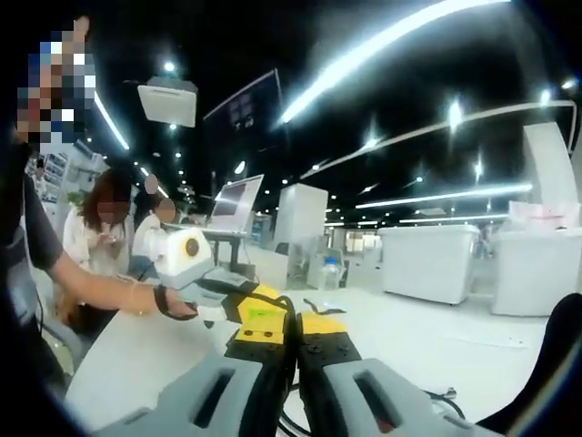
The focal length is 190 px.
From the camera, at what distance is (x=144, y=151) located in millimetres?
3701

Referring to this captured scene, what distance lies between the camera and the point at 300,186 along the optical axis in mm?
5154

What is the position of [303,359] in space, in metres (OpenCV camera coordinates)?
(0.002, 0.054, 0.060)

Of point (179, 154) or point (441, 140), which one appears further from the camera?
point (179, 154)

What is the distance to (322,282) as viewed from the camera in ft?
1.812

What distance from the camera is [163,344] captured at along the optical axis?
0.567 ft

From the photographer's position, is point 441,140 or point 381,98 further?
point 441,140

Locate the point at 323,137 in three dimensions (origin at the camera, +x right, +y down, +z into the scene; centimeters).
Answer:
(44.5, -150.6, 333.5)

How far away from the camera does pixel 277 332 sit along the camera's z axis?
77 mm

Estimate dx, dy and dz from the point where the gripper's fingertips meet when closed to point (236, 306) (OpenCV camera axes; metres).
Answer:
(-0.078, 0.038, 0.056)

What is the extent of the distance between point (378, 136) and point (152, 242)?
3.449 meters

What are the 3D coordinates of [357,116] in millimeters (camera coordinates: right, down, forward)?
(910, -1602, 2591)

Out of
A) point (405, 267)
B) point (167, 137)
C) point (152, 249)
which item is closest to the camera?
point (152, 249)

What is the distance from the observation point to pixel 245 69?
1851 mm

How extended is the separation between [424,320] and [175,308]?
0.542m

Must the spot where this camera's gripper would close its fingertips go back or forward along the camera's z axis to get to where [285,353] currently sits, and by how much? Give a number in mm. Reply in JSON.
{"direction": "back", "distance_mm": 63}

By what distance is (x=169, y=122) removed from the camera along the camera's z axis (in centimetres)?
232.7

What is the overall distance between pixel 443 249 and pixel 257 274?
178.9 centimetres

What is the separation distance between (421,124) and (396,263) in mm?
2694

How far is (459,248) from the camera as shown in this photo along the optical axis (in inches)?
18.15

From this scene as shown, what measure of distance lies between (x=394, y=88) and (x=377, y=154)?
176.9 centimetres

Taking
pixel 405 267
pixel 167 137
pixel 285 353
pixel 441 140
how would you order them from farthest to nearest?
pixel 167 137 > pixel 441 140 > pixel 405 267 > pixel 285 353

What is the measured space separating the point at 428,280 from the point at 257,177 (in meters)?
0.788

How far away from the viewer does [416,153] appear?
307.4 centimetres

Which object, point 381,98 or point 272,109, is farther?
point 381,98

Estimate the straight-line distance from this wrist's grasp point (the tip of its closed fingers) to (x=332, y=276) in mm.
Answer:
434

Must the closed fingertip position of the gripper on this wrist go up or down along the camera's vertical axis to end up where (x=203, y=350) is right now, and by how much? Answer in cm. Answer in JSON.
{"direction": "down", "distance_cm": 12.9}
